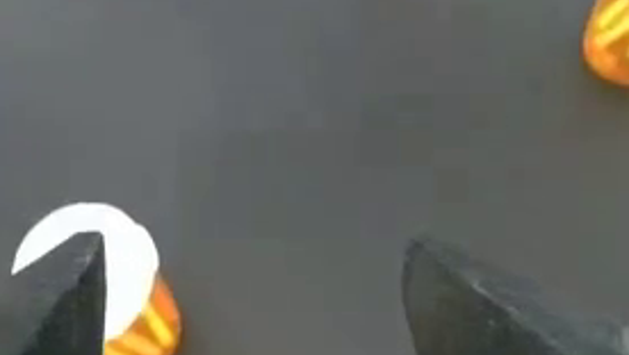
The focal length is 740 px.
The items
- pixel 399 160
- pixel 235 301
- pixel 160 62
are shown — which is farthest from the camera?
pixel 160 62

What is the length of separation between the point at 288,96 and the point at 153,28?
7.8 cm

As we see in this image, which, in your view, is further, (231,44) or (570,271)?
(231,44)

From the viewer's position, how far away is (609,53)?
0.312 m

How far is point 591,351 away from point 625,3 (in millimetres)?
243

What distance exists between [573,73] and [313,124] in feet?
0.353

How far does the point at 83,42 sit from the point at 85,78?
0.073 ft

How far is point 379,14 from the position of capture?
1.129 ft

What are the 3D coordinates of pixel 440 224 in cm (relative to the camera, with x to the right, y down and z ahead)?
(4.7, 1.8, 29.7)

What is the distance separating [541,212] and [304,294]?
0.095 metres

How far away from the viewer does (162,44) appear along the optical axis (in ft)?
1.125

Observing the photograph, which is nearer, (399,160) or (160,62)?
(399,160)

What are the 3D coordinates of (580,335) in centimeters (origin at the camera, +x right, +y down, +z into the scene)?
(2.5, 1.5, 7.7)

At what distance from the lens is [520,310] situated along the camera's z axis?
0.082 meters

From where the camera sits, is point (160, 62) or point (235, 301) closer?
point (235, 301)

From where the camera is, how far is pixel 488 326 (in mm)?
84

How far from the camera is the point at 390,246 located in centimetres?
29.4

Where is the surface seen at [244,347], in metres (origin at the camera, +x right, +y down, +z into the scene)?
(-0.027, 0.063, 0.278)

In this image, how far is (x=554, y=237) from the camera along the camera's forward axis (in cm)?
29.3

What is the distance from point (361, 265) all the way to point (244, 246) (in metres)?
0.046

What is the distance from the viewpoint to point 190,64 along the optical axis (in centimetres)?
33.7

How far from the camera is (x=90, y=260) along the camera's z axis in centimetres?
9.3

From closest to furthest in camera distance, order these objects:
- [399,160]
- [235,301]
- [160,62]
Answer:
[235,301]
[399,160]
[160,62]
